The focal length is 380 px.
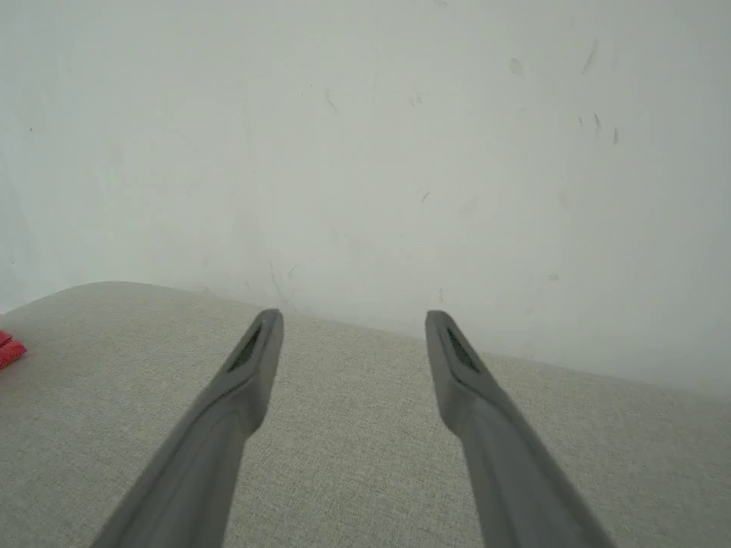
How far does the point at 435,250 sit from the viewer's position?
1.478ft

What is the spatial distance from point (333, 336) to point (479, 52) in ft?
0.977

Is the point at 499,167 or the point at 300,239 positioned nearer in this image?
the point at 499,167

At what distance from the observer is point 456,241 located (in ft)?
1.426

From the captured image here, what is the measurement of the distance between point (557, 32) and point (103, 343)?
498 millimetres

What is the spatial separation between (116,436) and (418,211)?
35.0 cm

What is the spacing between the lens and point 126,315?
403 millimetres

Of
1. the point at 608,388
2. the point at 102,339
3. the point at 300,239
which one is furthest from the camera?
the point at 300,239

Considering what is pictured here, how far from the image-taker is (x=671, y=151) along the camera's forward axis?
31.9 centimetres

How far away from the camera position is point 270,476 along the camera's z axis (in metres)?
0.226

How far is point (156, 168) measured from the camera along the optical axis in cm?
57.3

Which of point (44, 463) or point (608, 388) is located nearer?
point (44, 463)

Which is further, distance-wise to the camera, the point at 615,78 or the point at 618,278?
the point at 618,278

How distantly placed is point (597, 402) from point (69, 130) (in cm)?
82.7

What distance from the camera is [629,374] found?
42.5 cm

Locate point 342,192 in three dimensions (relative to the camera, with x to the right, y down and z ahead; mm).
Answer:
(-29, -100, 462)

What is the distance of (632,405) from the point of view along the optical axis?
28.6cm

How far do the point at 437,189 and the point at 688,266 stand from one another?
250mm

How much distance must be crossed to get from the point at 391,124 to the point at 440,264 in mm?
170

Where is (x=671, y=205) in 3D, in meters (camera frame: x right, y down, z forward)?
(0.275, -0.062, 0.337)

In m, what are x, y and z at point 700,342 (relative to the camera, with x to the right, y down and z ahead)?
(0.341, 0.070, 0.380)

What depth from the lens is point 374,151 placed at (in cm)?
42.1

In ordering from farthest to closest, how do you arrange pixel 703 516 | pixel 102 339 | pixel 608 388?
1. pixel 102 339
2. pixel 608 388
3. pixel 703 516
